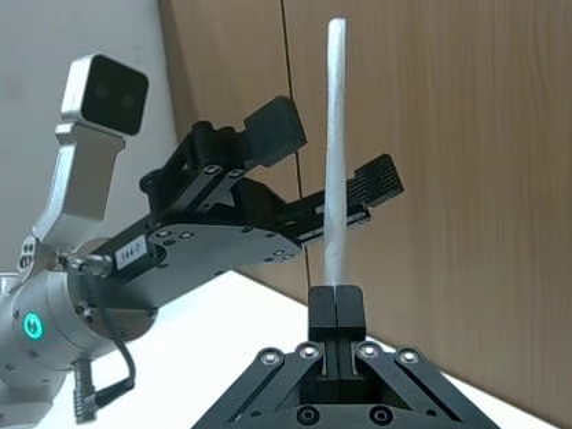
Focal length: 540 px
Q: Tell me the distance between the surface at (x=101, y=268) and the surface at (x=57, y=418). I need it in centimeters. Digits only.
A: 43.4
Q: How far away does the surface at (x=189, y=396) sit from the point where this was shot? I need it in centimeters. Digits only.
A: 60.9
Q: Please tell me whether the surface at (x=107, y=360) or the surface at (x=164, y=292) is farther from the camera.
A: surface at (x=107, y=360)
Q: Does the gap between the lens and the surface at (x=101, y=268) exceed 40 cm?
A: No
